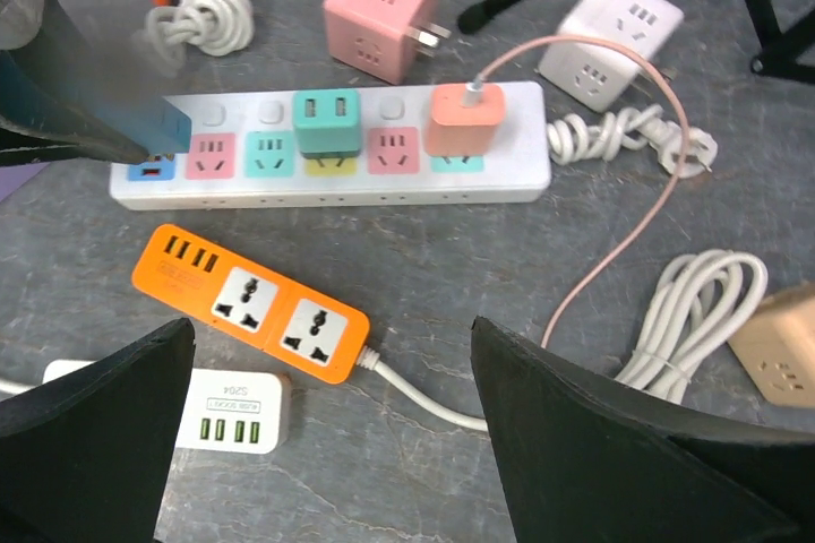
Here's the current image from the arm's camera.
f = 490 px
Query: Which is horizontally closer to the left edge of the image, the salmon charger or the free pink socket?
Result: The free pink socket.
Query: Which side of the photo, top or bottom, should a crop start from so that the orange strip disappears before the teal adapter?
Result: Bottom.
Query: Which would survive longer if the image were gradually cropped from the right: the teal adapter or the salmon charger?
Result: The teal adapter.
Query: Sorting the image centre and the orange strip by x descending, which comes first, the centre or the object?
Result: The centre.
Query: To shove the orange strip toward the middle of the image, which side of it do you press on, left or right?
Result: Left.
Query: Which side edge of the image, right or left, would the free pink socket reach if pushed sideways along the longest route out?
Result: Right.
